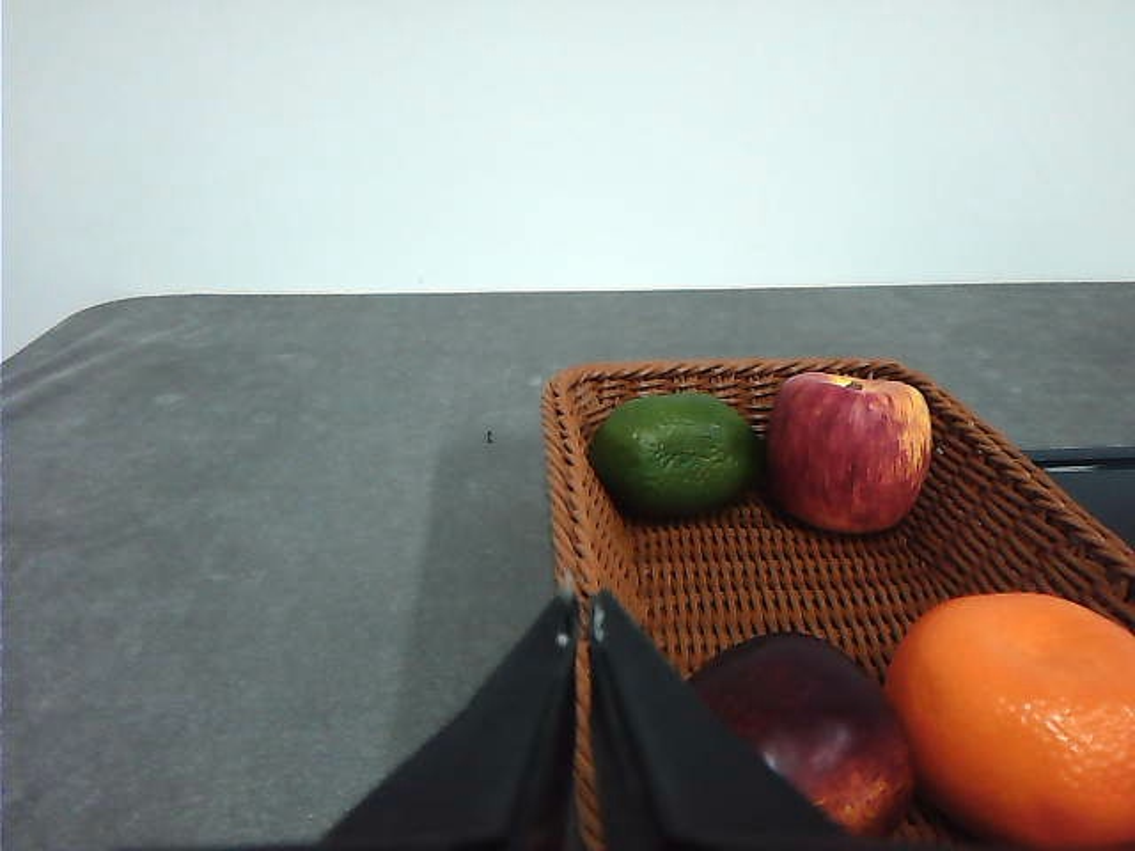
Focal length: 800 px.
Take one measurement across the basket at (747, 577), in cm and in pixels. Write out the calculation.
Actual size ≈ 19.9 cm
Edge pixels: (552, 519), (1095, 519)
Size in pixels = 1095 - 552 = 543 px
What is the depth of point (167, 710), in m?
0.288
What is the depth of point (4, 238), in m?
0.689
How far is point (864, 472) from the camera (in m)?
0.341
